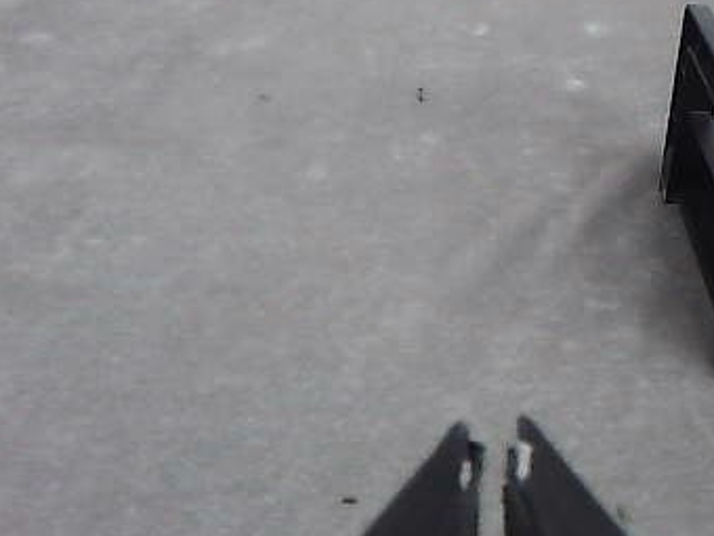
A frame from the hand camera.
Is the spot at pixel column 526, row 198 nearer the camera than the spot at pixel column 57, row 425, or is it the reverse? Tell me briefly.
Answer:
The spot at pixel column 57, row 425 is closer.
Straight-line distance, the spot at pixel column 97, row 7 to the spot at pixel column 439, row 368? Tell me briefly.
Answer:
Close to 38.4 cm.
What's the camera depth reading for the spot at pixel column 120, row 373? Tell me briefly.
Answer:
Estimated at 31.7 cm.
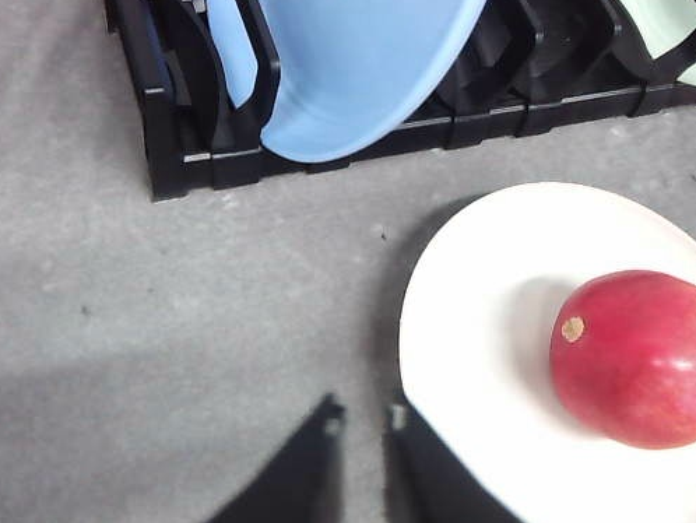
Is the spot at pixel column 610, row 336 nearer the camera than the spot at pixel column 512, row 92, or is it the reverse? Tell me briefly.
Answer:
The spot at pixel column 610, row 336 is closer.
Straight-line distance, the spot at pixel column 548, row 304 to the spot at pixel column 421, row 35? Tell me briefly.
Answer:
Close to 16.3 cm.
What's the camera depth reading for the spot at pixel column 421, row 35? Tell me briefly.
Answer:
Estimated at 24.1 cm.
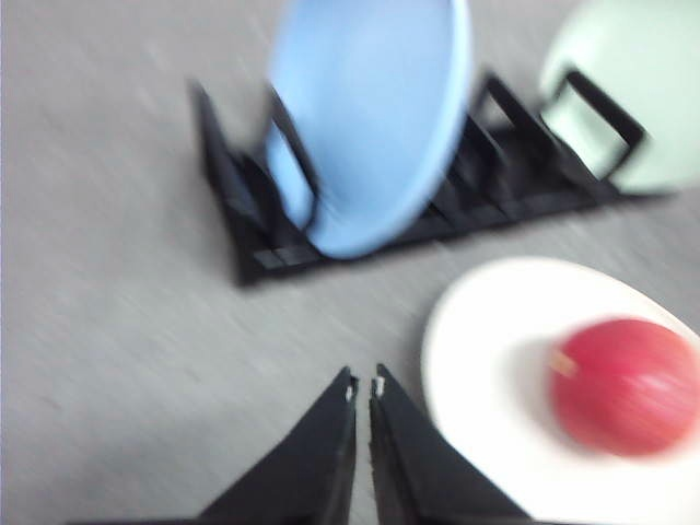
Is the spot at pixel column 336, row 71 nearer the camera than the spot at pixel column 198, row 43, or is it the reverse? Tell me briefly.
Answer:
The spot at pixel column 336, row 71 is closer.
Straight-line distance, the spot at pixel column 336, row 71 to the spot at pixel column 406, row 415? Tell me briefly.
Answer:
Close to 32.3 cm.
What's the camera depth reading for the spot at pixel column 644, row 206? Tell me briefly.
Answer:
Estimated at 46.5 cm.
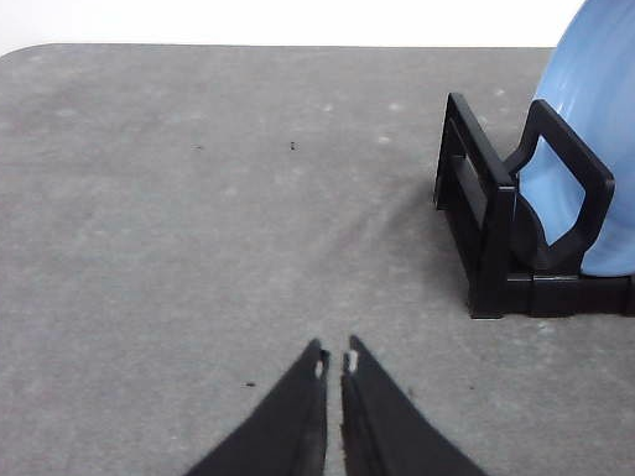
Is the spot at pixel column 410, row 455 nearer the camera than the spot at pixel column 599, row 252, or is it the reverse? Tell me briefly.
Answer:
The spot at pixel column 410, row 455 is closer.
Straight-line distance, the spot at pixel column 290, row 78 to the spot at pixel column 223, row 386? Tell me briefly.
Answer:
Close to 42.5 cm.
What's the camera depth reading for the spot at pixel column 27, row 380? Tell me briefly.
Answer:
Estimated at 26.8 cm.
